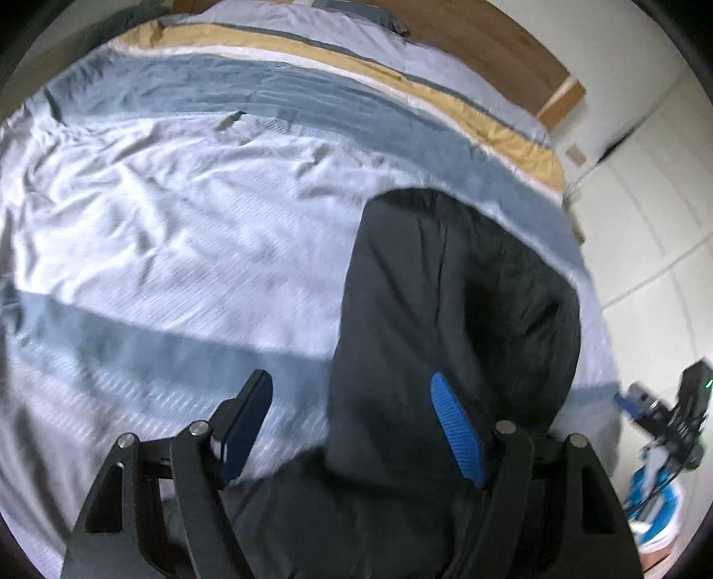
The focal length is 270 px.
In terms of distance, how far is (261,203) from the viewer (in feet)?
0.840

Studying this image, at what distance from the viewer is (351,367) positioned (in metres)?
0.172

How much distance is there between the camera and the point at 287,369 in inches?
7.97

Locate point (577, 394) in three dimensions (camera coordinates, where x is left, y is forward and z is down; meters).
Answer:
(-0.391, 0.336, 0.165)

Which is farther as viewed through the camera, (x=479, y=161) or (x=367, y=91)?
(x=479, y=161)

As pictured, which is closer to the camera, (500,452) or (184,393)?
(500,452)

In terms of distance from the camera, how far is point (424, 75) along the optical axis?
60.3cm

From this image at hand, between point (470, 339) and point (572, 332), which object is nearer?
point (470, 339)

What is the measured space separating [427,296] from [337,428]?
10.2 centimetres

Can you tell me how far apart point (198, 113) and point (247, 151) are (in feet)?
0.408

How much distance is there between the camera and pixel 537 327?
0.204 metres

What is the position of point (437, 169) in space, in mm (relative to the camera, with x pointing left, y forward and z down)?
(-148, 426, -229)

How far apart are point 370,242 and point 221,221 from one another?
14.9cm

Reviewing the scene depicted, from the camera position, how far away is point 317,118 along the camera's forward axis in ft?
1.176

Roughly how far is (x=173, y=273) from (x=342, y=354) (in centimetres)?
15.5

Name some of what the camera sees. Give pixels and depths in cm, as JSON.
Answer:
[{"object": "dark garment", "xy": [446, 321], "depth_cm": 16.5}, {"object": "big bed", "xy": [187, 214], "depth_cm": 21.9}]

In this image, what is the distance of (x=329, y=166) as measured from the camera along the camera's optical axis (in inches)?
12.47

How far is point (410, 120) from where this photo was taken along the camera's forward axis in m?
0.491
